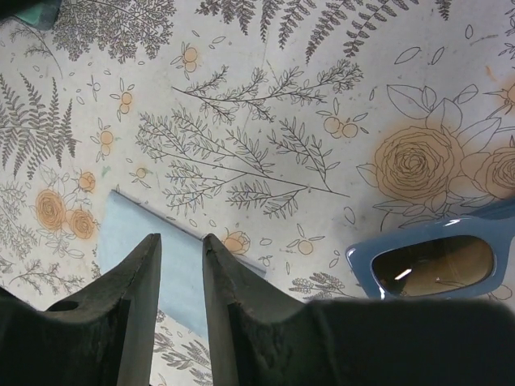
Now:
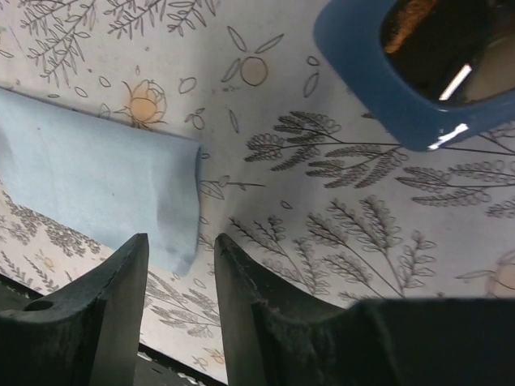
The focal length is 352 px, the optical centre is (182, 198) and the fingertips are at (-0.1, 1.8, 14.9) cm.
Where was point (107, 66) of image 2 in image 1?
[218, 216]
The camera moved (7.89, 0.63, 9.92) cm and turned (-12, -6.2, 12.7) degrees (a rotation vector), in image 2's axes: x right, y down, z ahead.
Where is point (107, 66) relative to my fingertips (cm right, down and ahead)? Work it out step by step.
Match in image 1: (218, 216)
Lens distortion: small
Without the rotation = (218, 216) rotated by (12, 6.2, -12.7) degrees = (253, 129)
Shift in x = 253 - 107 = 146 px
Pixels from centre = 253 - 182 = 71 px
Depth = (focal length · move right - pixels from centre · move ahead) / shift = (352 · 7.89 - 71 · 9.92) / 146 = (2777.28 - 704.32) / 146 = 2072.96 / 146 = 14.2 cm
Right of the camera = (x - centre x) · depth / focal length = (107 - 182) · 14.2 / 352 = -3.0 cm
Down from the camera = (y - centre y) · depth / focal length = (66 - 198) · 14.2 / 352 = -5.3 cm
Offset = (right, down, depth) - fingertips = (-3.0, -5.3, 14.2) - (-0.1, 1.8, 14.9) = (-2.9, -7.1, -0.7) cm
Would the fingertips close on that exact spot? no
